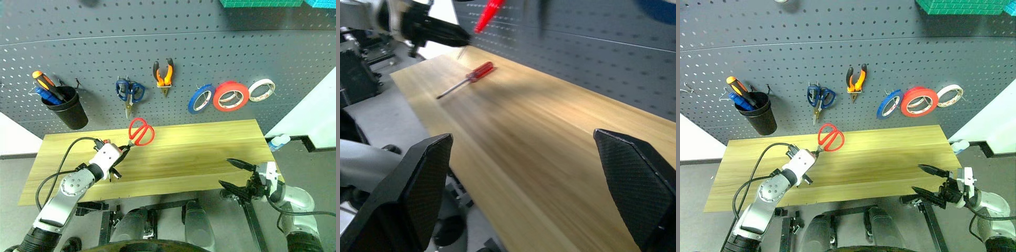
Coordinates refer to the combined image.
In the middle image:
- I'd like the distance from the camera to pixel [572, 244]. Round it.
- Around 8 in
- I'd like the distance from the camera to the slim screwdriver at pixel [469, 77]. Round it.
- Around 20 in
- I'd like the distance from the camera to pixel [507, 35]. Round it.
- Around 21 in
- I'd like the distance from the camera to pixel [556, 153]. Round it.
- Around 12 in
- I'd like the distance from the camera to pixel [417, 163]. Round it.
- Around 3 in
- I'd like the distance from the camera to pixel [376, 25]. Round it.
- Around 14 in
